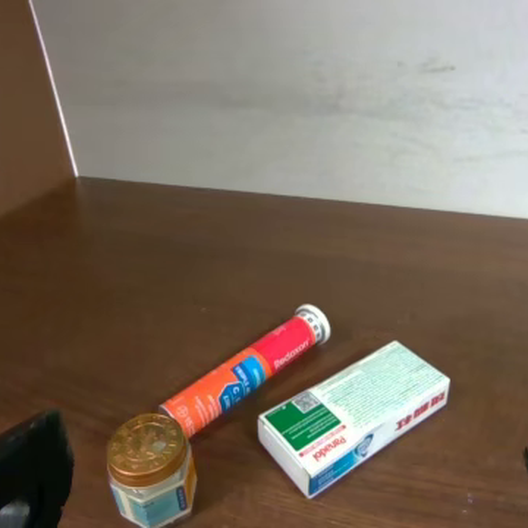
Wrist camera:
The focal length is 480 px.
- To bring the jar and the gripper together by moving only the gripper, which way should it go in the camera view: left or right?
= left
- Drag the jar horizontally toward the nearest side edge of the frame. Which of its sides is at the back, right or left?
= right
